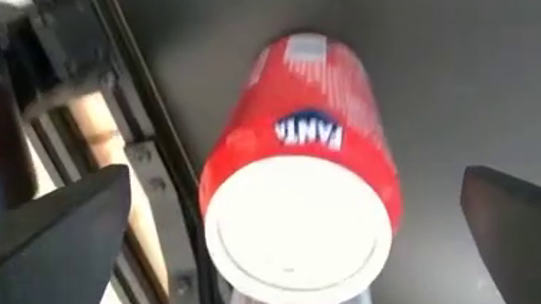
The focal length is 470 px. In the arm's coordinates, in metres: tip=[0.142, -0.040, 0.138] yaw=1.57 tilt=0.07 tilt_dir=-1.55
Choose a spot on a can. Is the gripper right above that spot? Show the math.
Can: at (300, 185)
Going straight down, the gripper lands at: (294, 133)
Offset right in the picture ≈ 0.002 m
Offset up in the picture ≈ -0.012 m
Picture right, in the arm's axes = (cos(yaw), sin(yaw)) = (cos(1.57), sin(1.57)) = (0.001, 1.000)
Picture up, in the arm's axes = (-sin(yaw), cos(yaw)) = (-1.000, 0.001)
Move = offset right * picture right + offset up * picture up = 0.002 * (0.001, 1.000) + (-0.012) * (-1.000, 0.001) = (0.012, 0.002) m
Goal = tip + move = (0.142, -0.040) + (0.012, 0.002) = (0.154, -0.038) m
Length of the move = sqrt(0.012^2 + 0.002^2) = 0.012 m
Lined up (within 0.02 m)? 0.012 < 0.02, so yes
